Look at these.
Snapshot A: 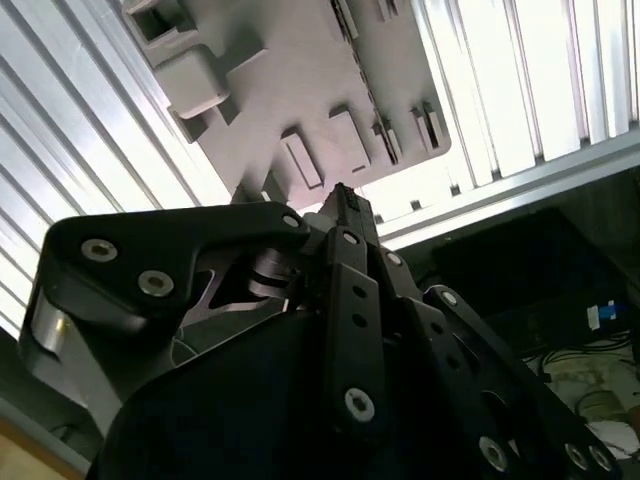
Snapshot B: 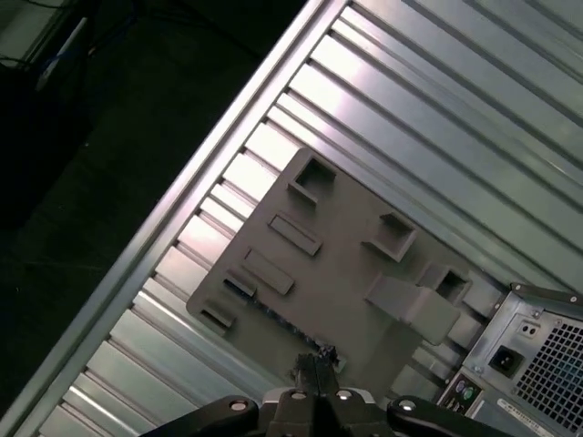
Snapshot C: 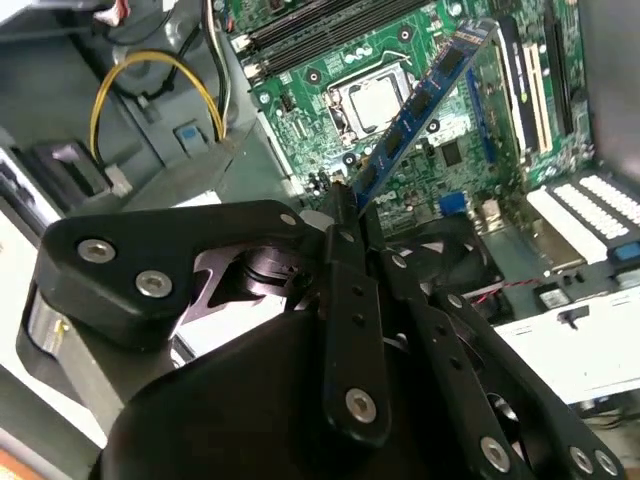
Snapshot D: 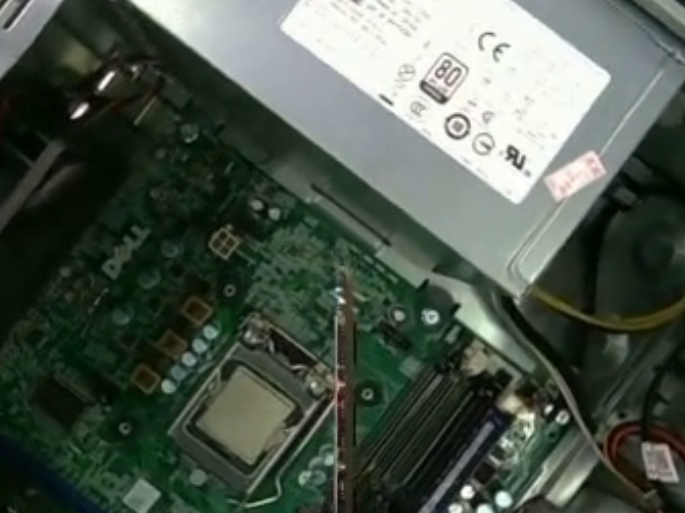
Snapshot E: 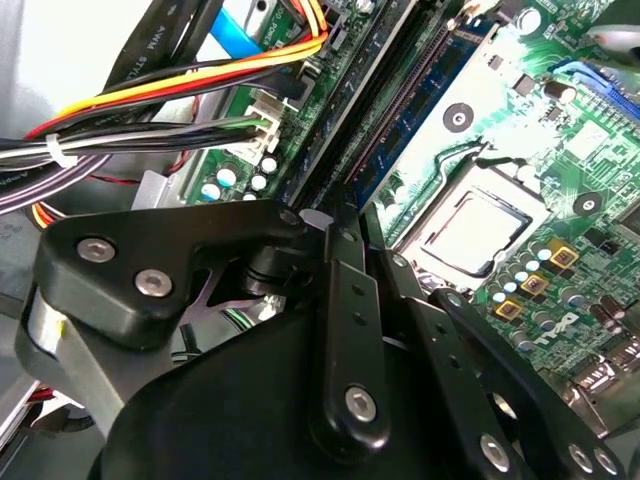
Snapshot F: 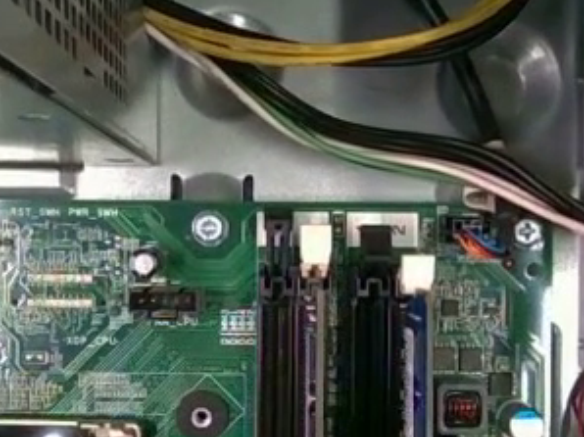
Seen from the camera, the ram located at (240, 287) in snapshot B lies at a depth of 34.2 centimetres.
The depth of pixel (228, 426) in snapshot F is 17.6 centimetres.
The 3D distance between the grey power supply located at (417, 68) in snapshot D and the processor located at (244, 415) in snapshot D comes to 18.9 centimetres.
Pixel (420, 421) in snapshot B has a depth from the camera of 10.1 centimetres.
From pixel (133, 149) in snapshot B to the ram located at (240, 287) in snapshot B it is 101.0 centimetres.
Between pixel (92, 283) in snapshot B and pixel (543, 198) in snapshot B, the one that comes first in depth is pixel (543, 198) in snapshot B.
